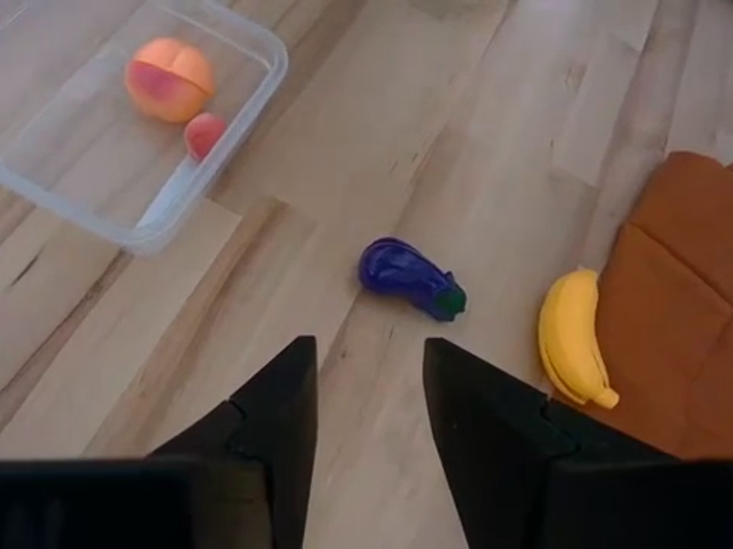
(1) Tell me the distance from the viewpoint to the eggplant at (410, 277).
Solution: 12.4 in
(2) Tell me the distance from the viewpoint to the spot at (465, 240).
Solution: 14.5 in
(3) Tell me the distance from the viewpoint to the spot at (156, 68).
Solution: 11.7 in
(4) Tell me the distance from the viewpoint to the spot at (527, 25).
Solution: 18.7 in
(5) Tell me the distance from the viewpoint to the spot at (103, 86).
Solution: 13.1 in
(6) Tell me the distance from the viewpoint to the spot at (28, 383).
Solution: 10.1 in
